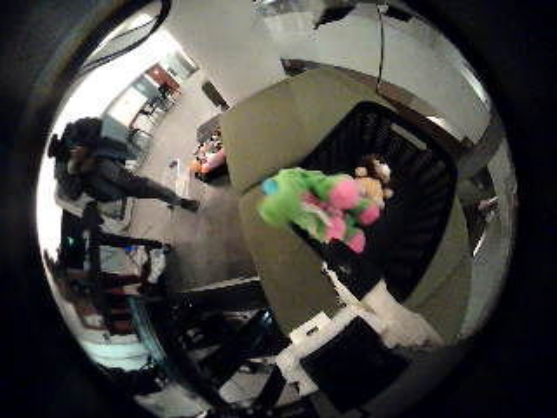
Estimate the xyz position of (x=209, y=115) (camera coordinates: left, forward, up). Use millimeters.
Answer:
(1118, 1781, 1507)

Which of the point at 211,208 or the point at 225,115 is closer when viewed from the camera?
the point at 225,115

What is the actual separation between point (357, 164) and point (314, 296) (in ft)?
1.278

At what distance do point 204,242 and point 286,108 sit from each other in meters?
1.153

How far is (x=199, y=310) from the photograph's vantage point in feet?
1.625

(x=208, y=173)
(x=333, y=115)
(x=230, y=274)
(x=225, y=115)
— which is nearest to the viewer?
(x=333, y=115)

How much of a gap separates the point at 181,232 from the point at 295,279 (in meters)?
1.324

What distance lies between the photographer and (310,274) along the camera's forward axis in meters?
0.317

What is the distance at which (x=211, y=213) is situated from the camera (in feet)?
3.607

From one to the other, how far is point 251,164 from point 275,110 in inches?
11.69

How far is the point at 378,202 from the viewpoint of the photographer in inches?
8.98

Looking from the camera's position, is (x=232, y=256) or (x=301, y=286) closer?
(x=301, y=286)

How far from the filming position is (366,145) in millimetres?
337

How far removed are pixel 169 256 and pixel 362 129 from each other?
1.839 m

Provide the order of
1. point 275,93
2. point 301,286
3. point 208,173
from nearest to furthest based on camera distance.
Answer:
1. point 301,286
2. point 275,93
3. point 208,173

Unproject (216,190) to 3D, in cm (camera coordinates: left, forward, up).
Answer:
(55.0, 114.4, 13.7)

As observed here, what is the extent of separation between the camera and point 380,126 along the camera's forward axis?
0.869ft

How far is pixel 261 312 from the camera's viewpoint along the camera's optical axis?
394mm

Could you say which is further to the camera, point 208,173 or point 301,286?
point 208,173

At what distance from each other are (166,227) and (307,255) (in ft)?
5.542

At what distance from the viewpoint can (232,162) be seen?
51.2 cm

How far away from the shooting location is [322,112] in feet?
1.426

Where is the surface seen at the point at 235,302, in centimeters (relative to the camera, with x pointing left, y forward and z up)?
(17.1, 46.3, -40.8)
